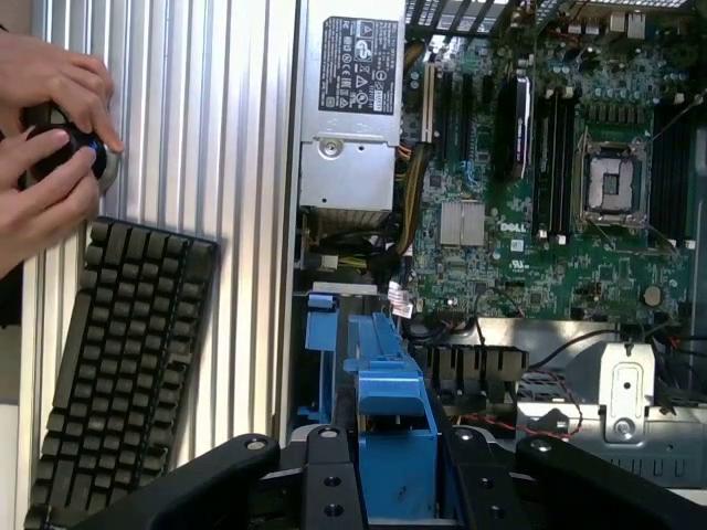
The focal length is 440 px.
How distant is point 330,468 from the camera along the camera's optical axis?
0.296 feet

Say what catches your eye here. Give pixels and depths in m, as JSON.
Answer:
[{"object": "black keyboard", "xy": [116, 364], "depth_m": 0.421}]

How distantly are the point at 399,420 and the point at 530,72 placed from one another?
1.194 ft

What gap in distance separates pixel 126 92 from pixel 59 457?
1.251ft

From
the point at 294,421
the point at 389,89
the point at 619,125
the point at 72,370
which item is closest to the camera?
the point at 389,89

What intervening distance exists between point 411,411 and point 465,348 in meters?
0.273

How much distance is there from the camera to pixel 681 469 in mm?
373

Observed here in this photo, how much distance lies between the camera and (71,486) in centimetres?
42.6

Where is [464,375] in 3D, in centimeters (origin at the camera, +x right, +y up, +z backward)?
(9.5, -9.0, -36.9)

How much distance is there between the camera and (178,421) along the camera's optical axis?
1.437ft

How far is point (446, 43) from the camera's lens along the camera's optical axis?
44.3 centimetres

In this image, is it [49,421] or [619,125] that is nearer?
[49,421]

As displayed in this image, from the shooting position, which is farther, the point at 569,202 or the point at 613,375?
the point at 569,202

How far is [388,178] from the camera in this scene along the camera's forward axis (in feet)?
0.964

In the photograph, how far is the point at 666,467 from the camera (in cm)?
37.4

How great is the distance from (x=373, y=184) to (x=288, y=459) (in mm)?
216

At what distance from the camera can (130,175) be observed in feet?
1.490

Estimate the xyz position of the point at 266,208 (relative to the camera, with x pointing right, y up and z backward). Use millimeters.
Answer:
(-91, 66, -461)
